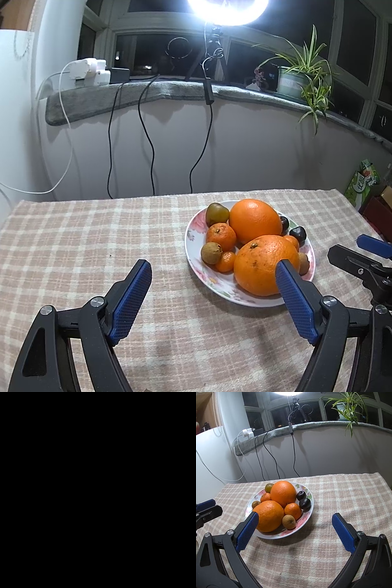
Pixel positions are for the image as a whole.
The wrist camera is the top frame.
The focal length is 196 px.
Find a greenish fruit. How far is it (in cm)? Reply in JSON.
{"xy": [216, 213], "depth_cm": 25.9}
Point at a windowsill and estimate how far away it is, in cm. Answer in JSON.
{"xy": [153, 91], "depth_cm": 36.9}
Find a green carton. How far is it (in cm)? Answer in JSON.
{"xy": [364, 183], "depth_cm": 68.4}
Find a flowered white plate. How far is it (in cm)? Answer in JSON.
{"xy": [195, 256], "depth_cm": 22.3}
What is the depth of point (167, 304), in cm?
19.8
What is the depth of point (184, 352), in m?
0.15
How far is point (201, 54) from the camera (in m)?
0.42
